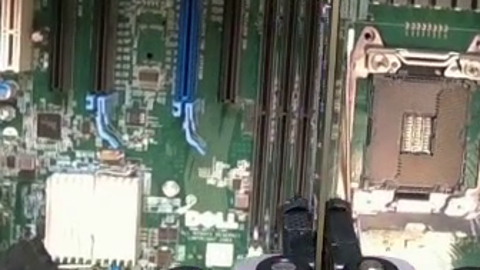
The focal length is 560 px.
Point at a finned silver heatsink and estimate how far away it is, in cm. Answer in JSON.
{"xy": [93, 217], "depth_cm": 27.0}
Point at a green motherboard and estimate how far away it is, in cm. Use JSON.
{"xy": [159, 0], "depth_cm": 27.4}
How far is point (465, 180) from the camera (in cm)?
28.3
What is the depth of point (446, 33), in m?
0.279
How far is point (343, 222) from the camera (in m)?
0.146
